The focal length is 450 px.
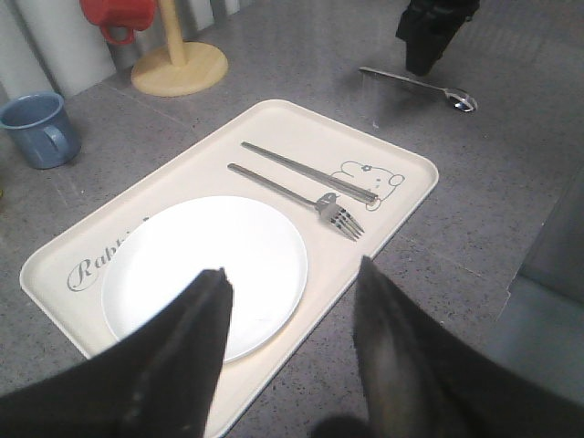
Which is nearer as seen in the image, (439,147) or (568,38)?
(439,147)

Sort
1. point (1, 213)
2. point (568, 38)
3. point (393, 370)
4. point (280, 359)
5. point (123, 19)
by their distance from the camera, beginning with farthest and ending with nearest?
point (568, 38) > point (123, 19) > point (1, 213) > point (280, 359) > point (393, 370)

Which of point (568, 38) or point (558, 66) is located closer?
point (558, 66)

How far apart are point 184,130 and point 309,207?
0.728 feet

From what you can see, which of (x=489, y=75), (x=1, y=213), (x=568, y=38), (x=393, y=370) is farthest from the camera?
(x=568, y=38)

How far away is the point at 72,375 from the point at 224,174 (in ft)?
1.507

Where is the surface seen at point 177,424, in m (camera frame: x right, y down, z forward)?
(-0.021, 0.042, 0.083)

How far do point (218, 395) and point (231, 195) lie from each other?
0.719ft

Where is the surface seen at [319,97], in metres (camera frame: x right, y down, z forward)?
(0.038, -0.144, 0.633)

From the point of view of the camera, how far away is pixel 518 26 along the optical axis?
0.745m

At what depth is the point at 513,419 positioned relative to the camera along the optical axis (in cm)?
6.1

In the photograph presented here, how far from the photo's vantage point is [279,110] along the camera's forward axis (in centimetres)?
61.0

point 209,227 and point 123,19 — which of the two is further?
point 123,19

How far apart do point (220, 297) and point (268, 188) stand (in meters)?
0.393

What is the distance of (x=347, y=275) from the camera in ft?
1.357

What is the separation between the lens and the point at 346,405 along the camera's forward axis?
0.335m

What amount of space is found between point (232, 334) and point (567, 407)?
1.086 ft

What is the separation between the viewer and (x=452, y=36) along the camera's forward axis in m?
0.472

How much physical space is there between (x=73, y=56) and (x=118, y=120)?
130mm

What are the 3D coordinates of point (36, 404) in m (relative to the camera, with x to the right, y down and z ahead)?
(-0.035, 0.028, 0.062)

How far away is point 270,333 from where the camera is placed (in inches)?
14.43

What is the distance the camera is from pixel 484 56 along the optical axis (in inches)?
26.89

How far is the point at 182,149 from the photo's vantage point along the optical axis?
1.854 feet
